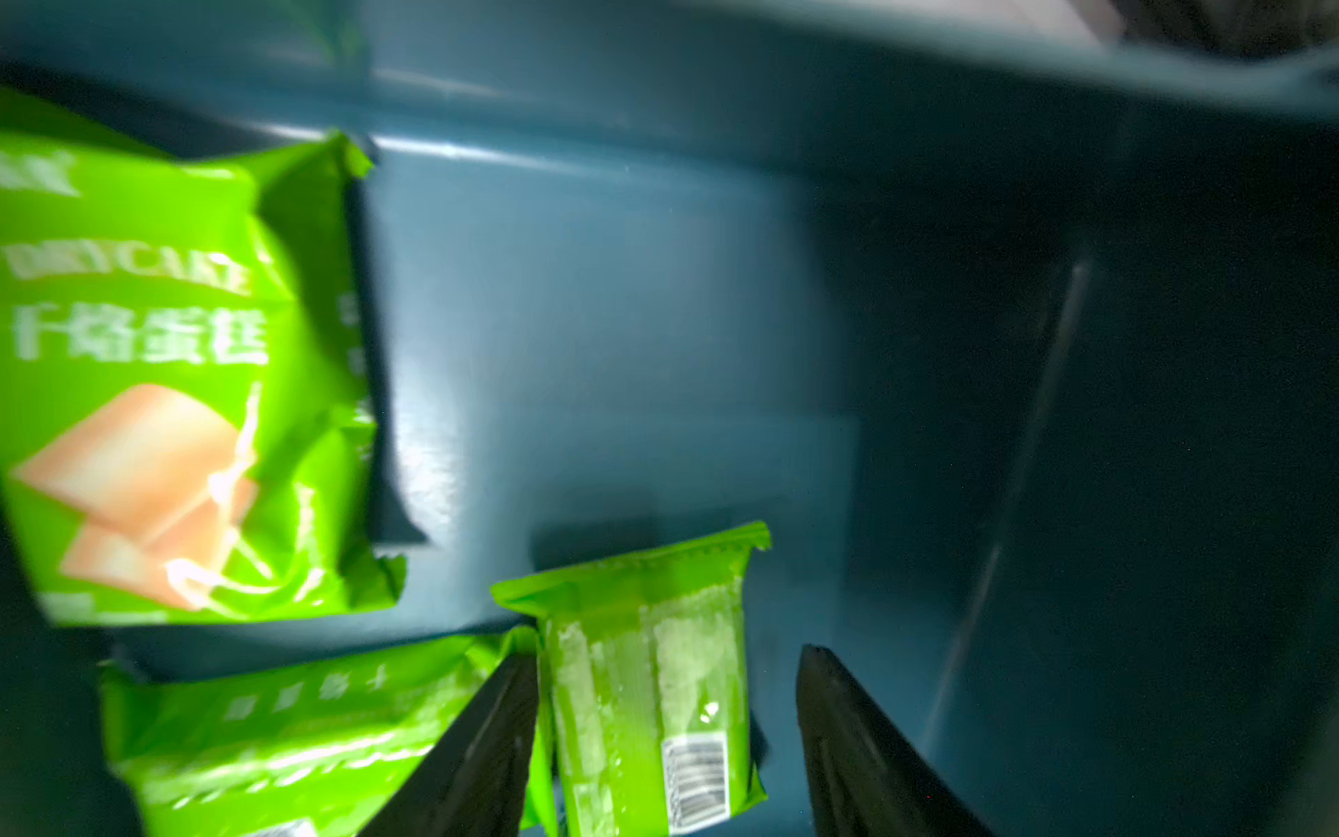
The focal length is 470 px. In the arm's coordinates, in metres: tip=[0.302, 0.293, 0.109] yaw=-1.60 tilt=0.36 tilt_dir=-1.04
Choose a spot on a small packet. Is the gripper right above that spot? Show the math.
Small packet: pixel (653, 689)
Where the gripper would land: (660, 666)
Error right in the image ≈ -0.002 m
Error up in the image ≈ -0.005 m
Image right, in the arm's axes = (cos(yaw), sin(yaw)) = (cos(-1.60), sin(-1.60)) = (-0.029, -1.000)
Image up, in the arm's axes = (-sin(yaw), cos(yaw)) = (1.000, -0.029)
Move = error right * image right + error up * image up = -0.002 * (-0.029, -1.000) + (-0.005) * (1.000, -0.029) = (-0.005, 0.002) m
Goal = tip + move = (0.302, 0.293) + (-0.005, 0.002) = (0.297, 0.295) m
Length of the move = sqrt((-0.005)^2 + 0.002^2) = 0.005 m
Lined up (within 0.02 m)? 0.005 < 0.02, so yes
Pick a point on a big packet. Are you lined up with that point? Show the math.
Big packet: pixel (168, 397)
Where the gripper would land: (660, 666)
Error right in the image ≈ -0.074 m
Error up in the image ≈ 0.058 m
Image right, in the arm's axes = (cos(yaw), sin(yaw)) = (cos(-1.60), sin(-1.60)) = (-0.029, -1.000)
Image up, in the arm's axes = (-sin(yaw), cos(yaw)) = (1.000, -0.029)
Move = error right * image right + error up * image up = -0.074 * (-0.029, -1.000) + 0.058 * (1.000, -0.029) = (0.060, 0.072) m
Goal = tip + move = (0.302, 0.293) + (0.060, 0.072) = (0.362, 0.365) m
Length of the move = sqrt(0.060^2 + 0.072^2) = 0.094 m
Lined up (within 0.02 m)? 0.094 >= 0.02, so no
